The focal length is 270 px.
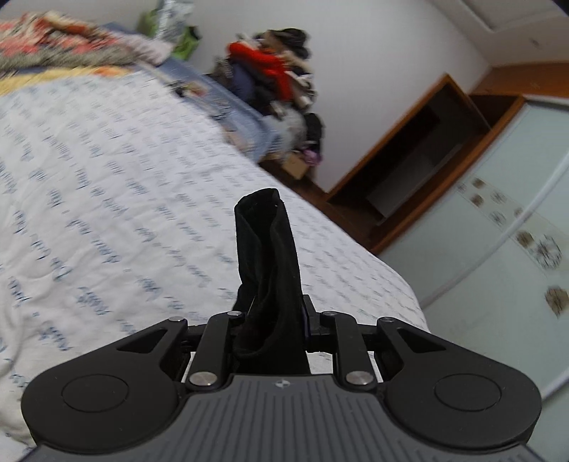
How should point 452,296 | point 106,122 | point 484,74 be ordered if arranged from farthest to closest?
point 484,74
point 452,296
point 106,122

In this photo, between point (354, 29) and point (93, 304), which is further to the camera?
point (354, 29)

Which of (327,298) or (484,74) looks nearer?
(327,298)

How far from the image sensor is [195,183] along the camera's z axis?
51.7 centimetres

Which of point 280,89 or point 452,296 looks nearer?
point 452,296

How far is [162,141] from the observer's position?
1.745ft

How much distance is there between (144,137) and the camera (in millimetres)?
493

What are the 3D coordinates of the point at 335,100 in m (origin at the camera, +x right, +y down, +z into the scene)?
(0.546, -1.426, 2.479)

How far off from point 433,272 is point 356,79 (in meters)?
2.101

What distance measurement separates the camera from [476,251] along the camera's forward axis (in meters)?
1.109

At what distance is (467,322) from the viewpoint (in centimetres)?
89.5

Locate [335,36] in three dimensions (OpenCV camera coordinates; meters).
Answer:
(0.538, -2.053, 2.130)

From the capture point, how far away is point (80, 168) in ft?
1.044

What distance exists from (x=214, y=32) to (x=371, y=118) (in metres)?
1.956

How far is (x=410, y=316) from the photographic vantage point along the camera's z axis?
0.764 meters

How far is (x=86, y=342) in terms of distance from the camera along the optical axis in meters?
0.195

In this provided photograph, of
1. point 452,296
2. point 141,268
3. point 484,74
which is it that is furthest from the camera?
point 484,74

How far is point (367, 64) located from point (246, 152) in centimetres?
210.3

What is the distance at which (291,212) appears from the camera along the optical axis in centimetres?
72.8

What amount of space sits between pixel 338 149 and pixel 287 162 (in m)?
0.670

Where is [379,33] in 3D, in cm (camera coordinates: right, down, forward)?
(99.9, -211.8, 203.5)

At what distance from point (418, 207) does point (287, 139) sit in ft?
4.108

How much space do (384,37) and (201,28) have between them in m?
1.967
